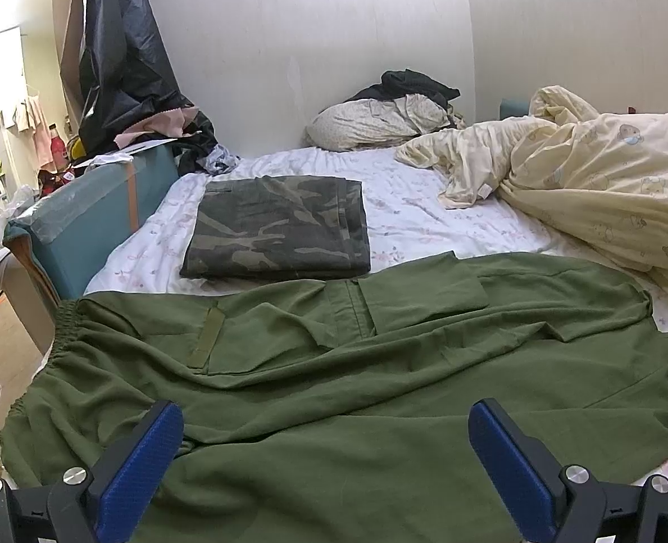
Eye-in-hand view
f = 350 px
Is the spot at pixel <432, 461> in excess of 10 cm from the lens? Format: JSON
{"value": true}

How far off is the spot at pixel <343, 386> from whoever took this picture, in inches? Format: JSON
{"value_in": 13.1}

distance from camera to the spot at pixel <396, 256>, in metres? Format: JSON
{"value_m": 0.573}

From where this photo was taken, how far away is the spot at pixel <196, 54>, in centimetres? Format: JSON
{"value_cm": 127.2}

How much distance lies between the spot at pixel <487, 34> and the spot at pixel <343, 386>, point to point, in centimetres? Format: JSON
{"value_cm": 176.2}

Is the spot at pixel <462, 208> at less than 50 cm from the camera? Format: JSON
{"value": false}

